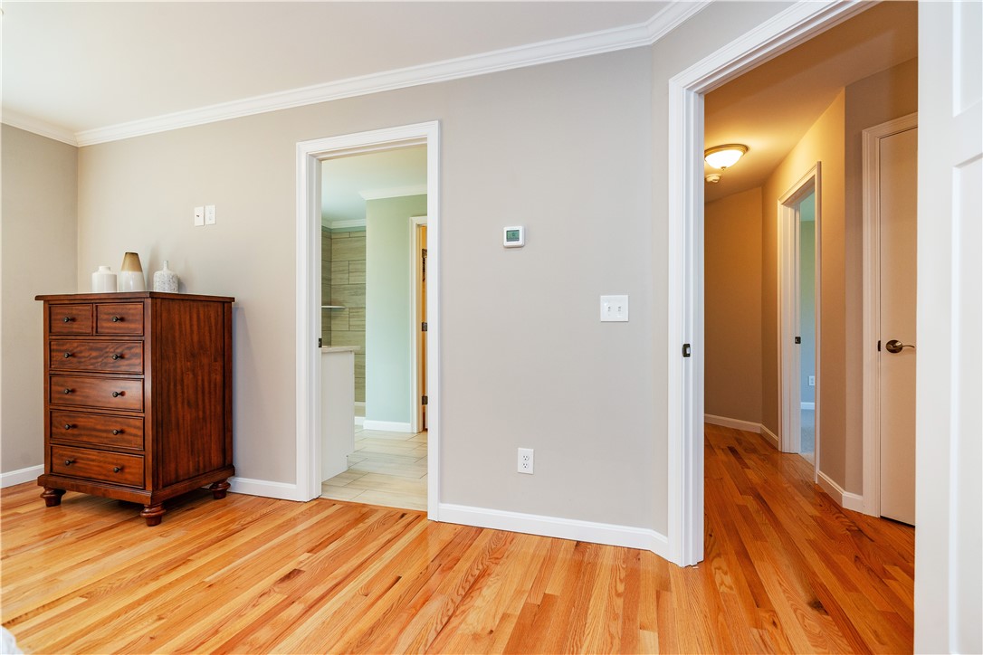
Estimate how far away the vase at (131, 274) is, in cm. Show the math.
Edges: (131, 252), (131, 291)
Physical size ~ 23.8 cm
Size in the image = 291 - 252 = 39 px
Focal length ~ 440 px
Depth = focal length * physical size / size in the image = 440 * 23.8 / 39 = 268.5 cm
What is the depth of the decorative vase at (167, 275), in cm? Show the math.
Edges: (166, 261), (166, 292)
Physical size ~ 19.1 cm
Size in the image = 292 - 261 = 31 px
Depth = focal length * physical size / size in the image = 440 * 19.1 / 31 = 271.1 cm
